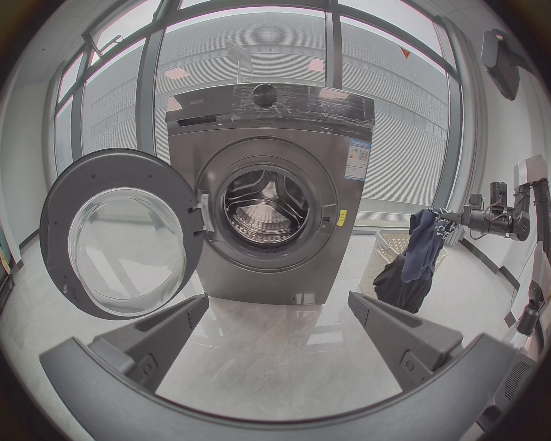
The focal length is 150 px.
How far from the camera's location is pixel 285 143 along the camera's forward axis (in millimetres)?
360

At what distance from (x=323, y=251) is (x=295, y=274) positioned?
14.5 cm

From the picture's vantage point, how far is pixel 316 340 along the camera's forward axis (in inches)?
19.80

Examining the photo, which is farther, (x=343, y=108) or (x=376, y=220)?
(x=376, y=220)

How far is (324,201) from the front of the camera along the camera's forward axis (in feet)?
1.417

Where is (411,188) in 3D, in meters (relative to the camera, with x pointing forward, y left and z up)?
(1.162, -1.373, 0.322)

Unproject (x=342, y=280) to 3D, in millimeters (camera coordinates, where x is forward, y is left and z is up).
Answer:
(813, -401, -366)

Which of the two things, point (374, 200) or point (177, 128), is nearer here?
point (177, 128)

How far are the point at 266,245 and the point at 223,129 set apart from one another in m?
0.421

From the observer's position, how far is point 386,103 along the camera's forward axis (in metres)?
0.828

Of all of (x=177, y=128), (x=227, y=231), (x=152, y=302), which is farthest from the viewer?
(x=227, y=231)

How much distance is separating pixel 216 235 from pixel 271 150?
13.25 inches

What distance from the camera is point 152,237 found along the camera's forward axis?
0.288 m

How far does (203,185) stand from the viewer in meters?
0.423

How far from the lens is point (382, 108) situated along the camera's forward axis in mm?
853

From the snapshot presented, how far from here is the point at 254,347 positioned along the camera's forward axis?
1.567ft

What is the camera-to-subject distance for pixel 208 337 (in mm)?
490

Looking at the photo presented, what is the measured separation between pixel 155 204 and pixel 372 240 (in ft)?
4.962

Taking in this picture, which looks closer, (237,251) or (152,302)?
(152,302)

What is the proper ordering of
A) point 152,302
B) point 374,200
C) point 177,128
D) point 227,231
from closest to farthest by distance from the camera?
point 152,302 < point 177,128 < point 227,231 < point 374,200

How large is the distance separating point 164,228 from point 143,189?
0.105 metres

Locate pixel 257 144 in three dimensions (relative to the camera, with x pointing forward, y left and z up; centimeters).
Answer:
(36.7, 4.8, 19.9)

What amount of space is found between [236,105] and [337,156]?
0.294 m
